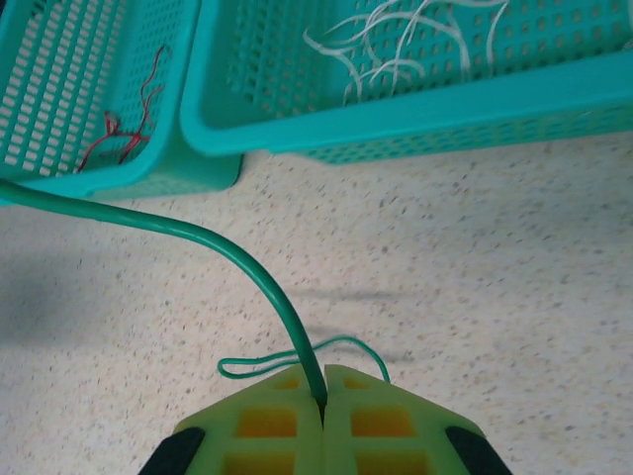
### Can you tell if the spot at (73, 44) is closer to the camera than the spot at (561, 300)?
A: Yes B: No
B: No

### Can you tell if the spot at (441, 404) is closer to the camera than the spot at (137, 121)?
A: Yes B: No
A: Yes

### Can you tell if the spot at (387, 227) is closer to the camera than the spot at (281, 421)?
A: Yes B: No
B: No

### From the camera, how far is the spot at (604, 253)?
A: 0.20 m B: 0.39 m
A: 0.20 m

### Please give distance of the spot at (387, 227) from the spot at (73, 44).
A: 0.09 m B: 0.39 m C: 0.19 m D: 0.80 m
B: 0.39 m

